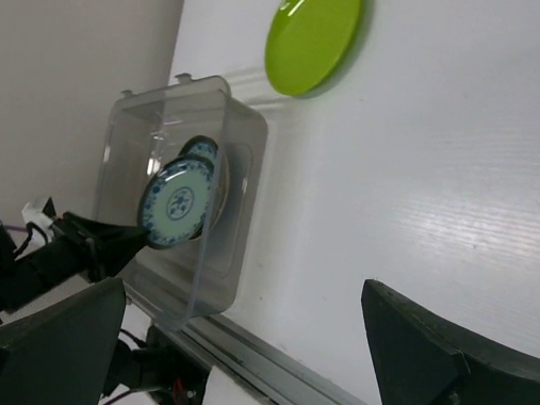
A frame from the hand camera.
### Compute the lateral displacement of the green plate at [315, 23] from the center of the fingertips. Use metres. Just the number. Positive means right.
0.070

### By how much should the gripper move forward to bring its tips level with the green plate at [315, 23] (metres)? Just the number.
0.414

